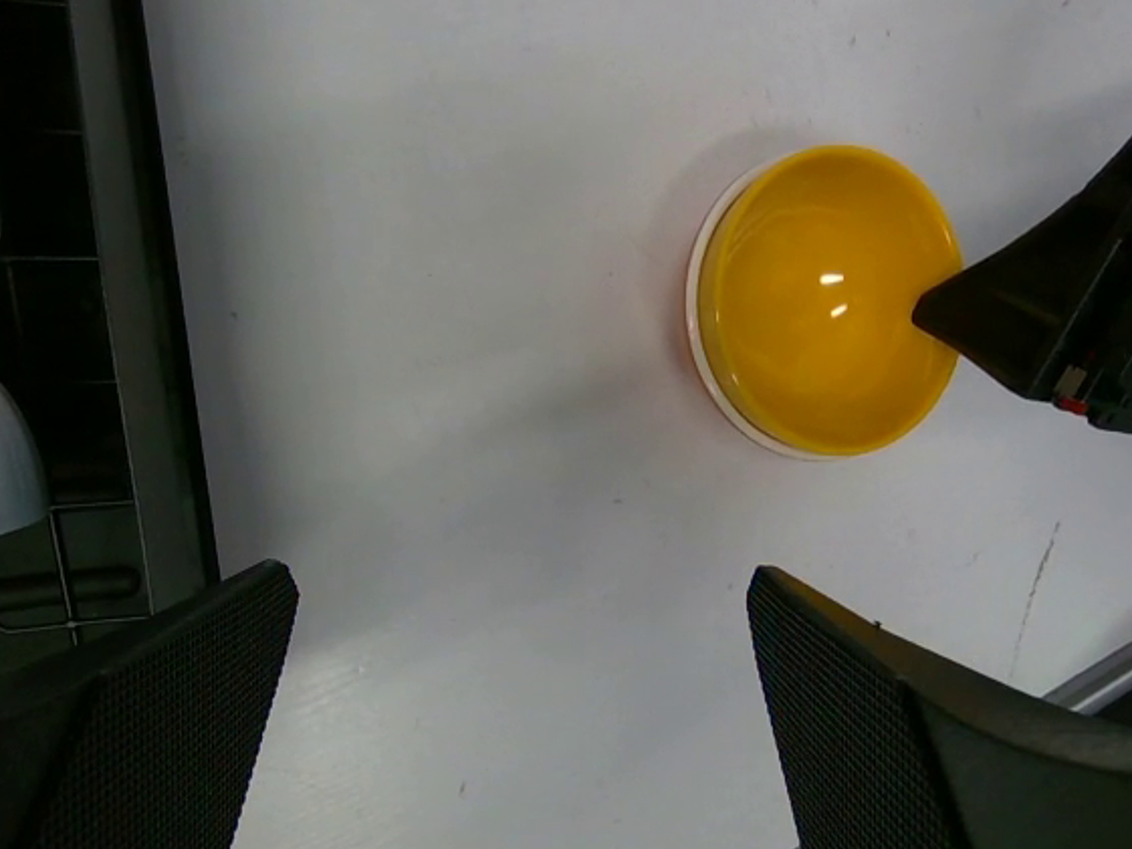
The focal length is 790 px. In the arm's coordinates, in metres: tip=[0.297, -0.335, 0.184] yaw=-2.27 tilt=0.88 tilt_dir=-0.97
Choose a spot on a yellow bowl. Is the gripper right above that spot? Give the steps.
Yellow bowl: at (820, 249)
Where the gripper would land: (404, 507)
Error right in the image ≈ 0.160 m
Error up in the image ≈ 0.105 m
Image right, in the arm's axes = (cos(yaw), sin(yaw)) = (cos(-2.27), sin(-2.27)) = (-0.644, -0.765)
Image up, in the arm's axes = (-sin(yaw), cos(yaw)) = (0.765, -0.644)
Move = error right * image right + error up * image up = 0.160 * (-0.644, -0.765) + 0.105 * (0.765, -0.644) = (-0.023, -0.190) m
Goal = tip + move = (0.297, -0.335) + (-0.023, -0.190) = (0.274, -0.525) m
Distance to move = sqrt((-0.023)^2 + (-0.190)^2) = 0.191 m
Lined up (within 0.02 m)? 0.191 >= 0.02, so no
